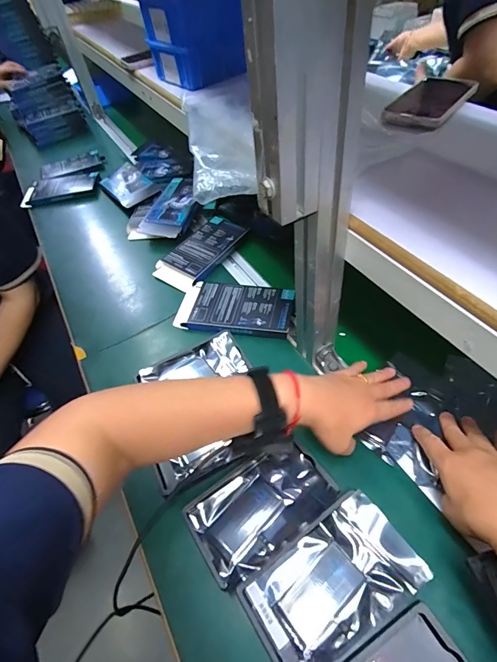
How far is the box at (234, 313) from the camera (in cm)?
59.7
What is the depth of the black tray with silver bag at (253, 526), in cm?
40.3
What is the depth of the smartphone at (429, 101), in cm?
49.8
